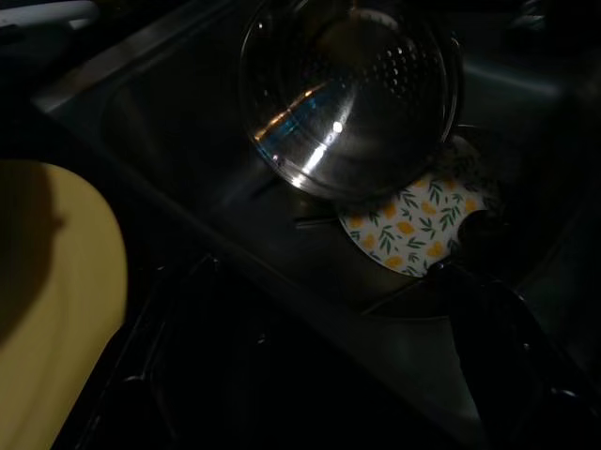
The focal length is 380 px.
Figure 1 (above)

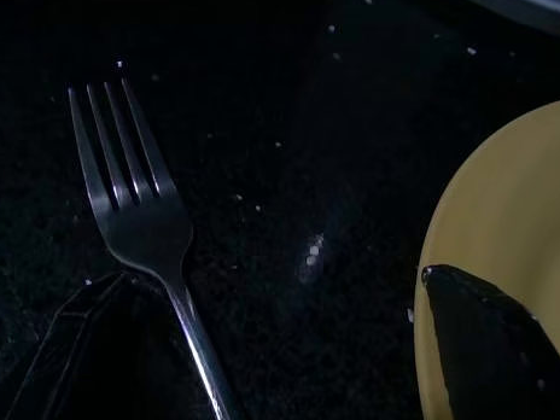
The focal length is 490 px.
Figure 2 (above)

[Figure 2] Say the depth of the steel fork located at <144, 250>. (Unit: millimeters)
About 121 mm from the camera.
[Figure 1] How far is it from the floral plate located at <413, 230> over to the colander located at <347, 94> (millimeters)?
Straight line: 159 mm.
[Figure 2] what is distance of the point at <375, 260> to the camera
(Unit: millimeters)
The camera is 132 mm from the point at <375, 260>.
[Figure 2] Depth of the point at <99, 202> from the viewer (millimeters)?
Roughly 128 mm from the viewpoint.
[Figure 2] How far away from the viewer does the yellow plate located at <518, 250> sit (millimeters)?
That's 132 mm.
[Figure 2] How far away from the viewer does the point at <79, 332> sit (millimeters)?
Its depth is about 79 mm.
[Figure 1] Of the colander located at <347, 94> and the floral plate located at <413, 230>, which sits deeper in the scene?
The floral plate is more distant.
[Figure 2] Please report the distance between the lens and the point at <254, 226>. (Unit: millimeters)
It's roughly 133 mm from the lens.
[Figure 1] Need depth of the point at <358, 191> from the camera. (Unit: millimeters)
I'd say 298 mm.
